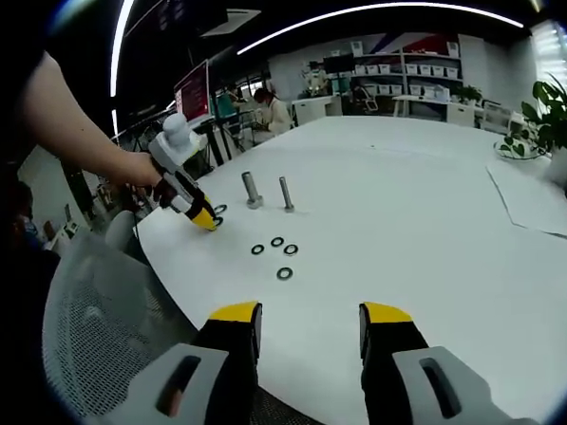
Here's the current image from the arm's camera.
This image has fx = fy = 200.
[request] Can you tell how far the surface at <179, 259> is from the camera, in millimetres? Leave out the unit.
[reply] 302
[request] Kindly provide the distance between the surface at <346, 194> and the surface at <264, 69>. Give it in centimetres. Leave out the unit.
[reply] 613.1
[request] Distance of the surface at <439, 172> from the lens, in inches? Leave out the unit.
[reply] 12.9
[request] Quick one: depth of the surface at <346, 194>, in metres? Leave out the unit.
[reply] 0.338
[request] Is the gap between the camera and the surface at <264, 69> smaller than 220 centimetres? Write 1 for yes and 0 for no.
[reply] 0
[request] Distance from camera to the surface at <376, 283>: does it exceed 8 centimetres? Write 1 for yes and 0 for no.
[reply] 1
